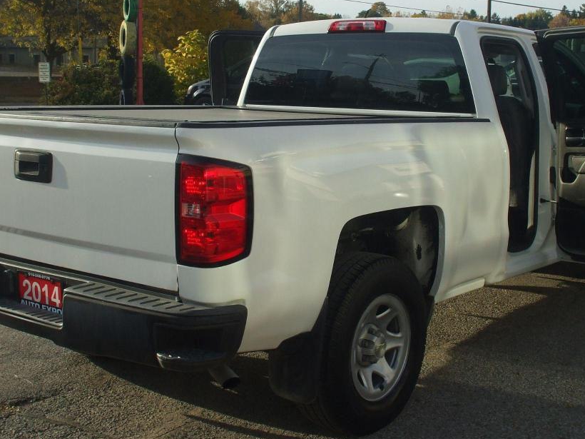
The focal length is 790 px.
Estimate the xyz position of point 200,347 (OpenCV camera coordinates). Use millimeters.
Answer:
(-348, 482, 3023)

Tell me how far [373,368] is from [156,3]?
123 ft

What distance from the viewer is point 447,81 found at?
15.4 feet

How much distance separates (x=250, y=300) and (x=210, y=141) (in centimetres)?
63

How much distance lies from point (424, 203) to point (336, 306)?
801 millimetres

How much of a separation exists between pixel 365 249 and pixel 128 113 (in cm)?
155

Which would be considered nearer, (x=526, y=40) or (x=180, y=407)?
(x=180, y=407)

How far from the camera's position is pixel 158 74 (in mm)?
24099

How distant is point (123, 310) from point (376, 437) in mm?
1438

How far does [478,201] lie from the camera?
4.35 m

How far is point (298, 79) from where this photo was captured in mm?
5334

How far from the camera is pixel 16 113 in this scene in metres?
3.78

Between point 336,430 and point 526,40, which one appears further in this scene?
point 526,40

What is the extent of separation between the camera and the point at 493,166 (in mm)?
4444

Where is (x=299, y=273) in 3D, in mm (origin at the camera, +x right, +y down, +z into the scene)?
(32, 221, 3242)

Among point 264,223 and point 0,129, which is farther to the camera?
point 0,129

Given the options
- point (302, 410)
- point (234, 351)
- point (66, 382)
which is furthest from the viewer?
point (66, 382)

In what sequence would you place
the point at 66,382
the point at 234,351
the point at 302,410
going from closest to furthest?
the point at 234,351
the point at 302,410
the point at 66,382

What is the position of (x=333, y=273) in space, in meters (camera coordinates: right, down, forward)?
(0.18, 0.24, 3.54)

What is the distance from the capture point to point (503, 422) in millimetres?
3909

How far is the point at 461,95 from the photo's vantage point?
4.64 m

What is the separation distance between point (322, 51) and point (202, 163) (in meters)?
2.52

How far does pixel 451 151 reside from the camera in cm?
411
